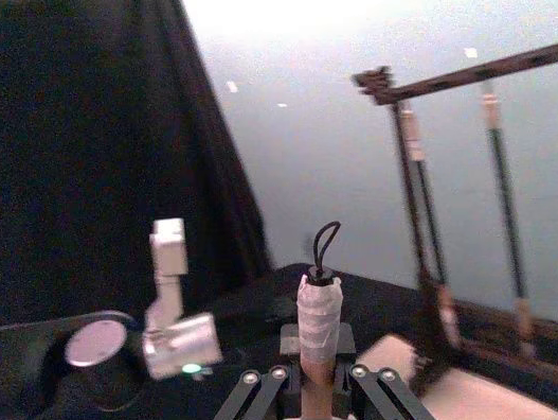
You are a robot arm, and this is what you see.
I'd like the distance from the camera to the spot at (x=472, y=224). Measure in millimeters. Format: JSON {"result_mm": 589}
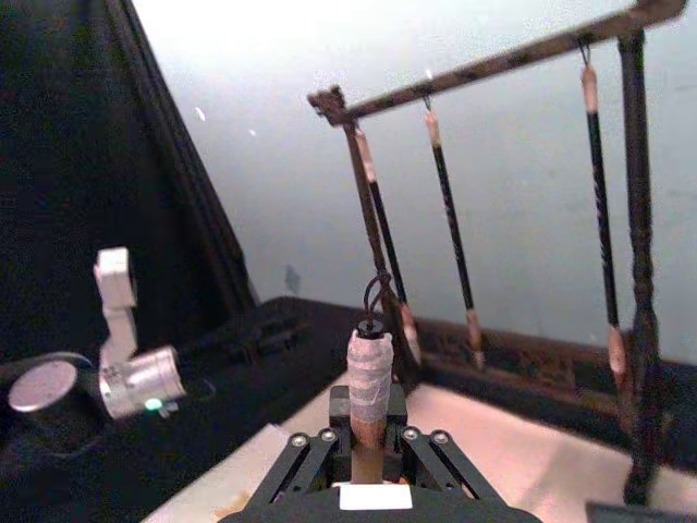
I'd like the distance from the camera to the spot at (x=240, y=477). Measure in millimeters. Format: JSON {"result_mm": 475}
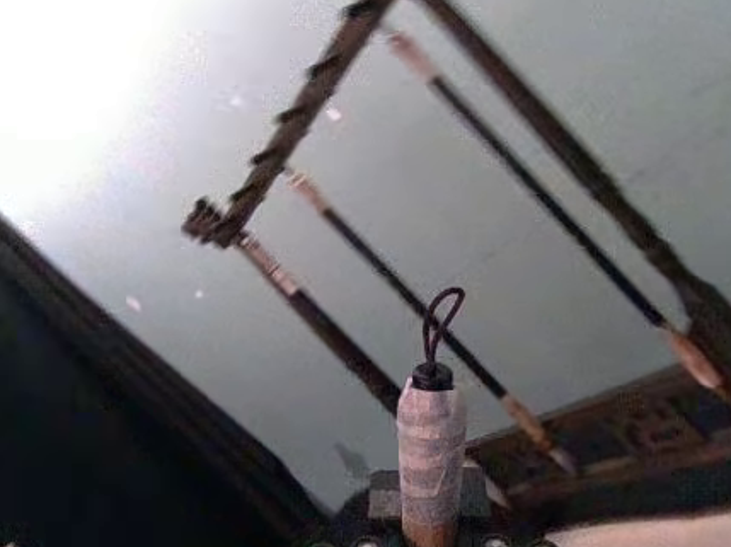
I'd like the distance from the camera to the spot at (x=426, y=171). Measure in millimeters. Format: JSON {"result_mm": 570}
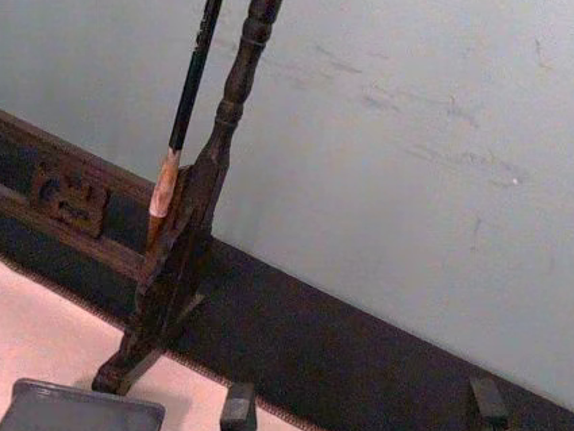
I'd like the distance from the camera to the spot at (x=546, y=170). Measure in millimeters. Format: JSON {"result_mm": 375}
